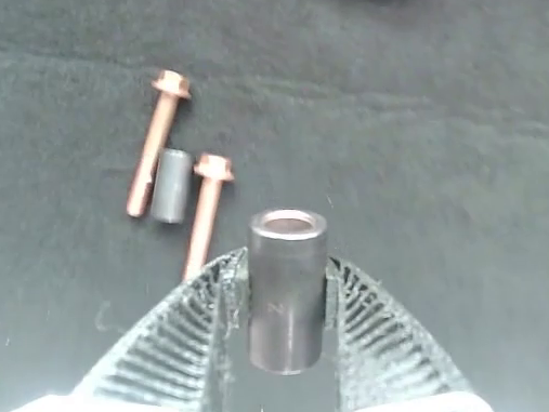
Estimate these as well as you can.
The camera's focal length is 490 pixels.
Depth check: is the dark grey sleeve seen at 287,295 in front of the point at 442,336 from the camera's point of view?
yes
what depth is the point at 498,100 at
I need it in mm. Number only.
246
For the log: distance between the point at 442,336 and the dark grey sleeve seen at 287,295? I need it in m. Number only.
0.167
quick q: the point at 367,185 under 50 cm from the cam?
yes
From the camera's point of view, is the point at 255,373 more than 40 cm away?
no
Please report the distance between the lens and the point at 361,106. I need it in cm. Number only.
25.6
